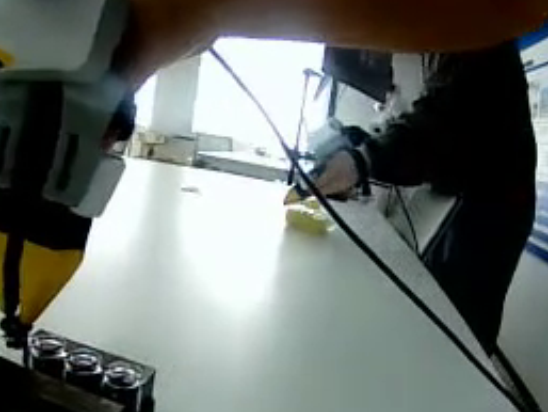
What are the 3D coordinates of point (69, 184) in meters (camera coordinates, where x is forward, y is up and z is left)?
(0.193, 0.012, 0.094)

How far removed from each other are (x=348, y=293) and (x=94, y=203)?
0.452 meters

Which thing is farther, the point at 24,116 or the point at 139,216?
the point at 139,216

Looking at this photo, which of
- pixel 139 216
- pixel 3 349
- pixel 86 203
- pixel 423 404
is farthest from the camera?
pixel 139 216

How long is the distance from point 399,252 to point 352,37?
2.557 ft

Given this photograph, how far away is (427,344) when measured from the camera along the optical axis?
0.472 meters

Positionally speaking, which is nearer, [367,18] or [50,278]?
[50,278]

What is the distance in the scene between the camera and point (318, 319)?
48.1 cm

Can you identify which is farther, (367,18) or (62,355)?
(367,18)

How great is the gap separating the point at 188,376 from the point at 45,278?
0.515ft

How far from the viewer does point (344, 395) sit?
0.331m

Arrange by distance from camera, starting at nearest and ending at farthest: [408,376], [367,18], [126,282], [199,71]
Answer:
[367,18] < [408,376] < [126,282] < [199,71]

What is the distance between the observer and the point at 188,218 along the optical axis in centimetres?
86.4

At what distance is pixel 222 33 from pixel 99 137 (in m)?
0.089

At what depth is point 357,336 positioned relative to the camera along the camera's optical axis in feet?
1.500

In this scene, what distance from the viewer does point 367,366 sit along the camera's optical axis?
392 millimetres

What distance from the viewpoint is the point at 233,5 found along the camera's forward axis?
0.218m

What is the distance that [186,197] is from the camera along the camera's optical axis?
3.670 ft

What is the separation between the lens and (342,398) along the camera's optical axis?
1.075ft

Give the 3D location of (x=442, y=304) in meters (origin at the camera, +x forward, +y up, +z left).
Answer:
(0.643, -0.136, -0.264)

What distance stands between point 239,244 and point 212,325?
33.7 cm

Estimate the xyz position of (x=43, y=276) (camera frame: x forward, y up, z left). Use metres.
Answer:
(0.196, -0.033, 0.112)

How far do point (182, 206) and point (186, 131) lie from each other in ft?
13.848
